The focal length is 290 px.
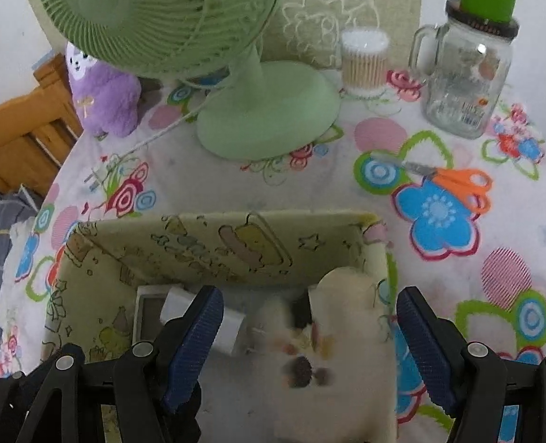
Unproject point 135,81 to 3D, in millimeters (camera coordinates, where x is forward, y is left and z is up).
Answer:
(339, 197, 190)

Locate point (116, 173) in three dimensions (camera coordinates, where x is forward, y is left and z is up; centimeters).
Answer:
(34.0, 20.7, 6.0)

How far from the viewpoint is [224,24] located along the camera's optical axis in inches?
5.80

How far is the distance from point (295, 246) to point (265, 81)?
22.5cm

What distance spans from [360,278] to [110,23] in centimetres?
20.9

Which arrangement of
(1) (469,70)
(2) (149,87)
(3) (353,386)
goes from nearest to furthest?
1. (3) (353,386)
2. (1) (469,70)
3. (2) (149,87)

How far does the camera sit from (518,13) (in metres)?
0.203

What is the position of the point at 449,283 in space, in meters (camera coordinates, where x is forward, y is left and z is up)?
(0.191, -0.135, -0.050)

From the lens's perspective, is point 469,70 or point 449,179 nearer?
point 469,70

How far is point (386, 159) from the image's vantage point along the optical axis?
0.263 meters

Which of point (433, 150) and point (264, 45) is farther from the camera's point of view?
point (264, 45)

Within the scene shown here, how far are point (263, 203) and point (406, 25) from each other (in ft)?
0.965

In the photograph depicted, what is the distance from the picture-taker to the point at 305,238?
0.478 feet

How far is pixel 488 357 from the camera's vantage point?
60 millimetres

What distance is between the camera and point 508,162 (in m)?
0.230

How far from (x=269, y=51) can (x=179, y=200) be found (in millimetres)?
243

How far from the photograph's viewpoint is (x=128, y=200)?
1.013 ft

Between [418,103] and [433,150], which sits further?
[418,103]

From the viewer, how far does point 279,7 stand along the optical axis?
300mm

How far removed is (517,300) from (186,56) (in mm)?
316

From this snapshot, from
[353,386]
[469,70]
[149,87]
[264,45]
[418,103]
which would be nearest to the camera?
[353,386]

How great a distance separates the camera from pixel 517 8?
198mm

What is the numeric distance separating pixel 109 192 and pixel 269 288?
25.0 centimetres
